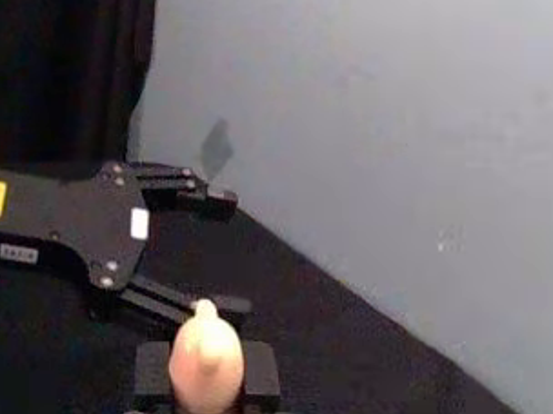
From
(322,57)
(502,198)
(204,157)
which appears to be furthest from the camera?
(204,157)

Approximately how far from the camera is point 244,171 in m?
0.791

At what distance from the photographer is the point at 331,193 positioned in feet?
2.205

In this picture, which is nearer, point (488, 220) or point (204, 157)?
point (488, 220)

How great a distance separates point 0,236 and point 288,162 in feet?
1.413

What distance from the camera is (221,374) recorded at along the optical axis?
0.475 feet

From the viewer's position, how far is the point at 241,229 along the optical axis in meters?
0.738

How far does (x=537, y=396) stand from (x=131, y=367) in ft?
0.883

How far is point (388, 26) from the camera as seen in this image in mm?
598

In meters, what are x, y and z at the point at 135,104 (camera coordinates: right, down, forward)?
(-0.201, -0.146, 1.000)

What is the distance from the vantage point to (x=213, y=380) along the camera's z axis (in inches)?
5.70

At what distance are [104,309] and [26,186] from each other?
0.075 metres

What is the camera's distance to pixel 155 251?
25.82 inches

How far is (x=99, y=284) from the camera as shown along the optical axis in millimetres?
315

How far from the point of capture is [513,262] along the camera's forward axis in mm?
522

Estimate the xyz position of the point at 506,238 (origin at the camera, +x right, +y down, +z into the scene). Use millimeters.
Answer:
(156, 21, 526)

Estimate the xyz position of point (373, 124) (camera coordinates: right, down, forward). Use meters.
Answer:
(0.081, -0.071, 0.621)

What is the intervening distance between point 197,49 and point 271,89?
0.166m

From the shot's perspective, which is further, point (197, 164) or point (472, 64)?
point (197, 164)

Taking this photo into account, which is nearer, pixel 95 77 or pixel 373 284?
pixel 373 284

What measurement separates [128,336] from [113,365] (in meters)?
0.038

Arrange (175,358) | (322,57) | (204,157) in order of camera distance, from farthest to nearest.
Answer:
(204,157) > (322,57) > (175,358)

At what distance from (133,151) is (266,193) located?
0.340 m
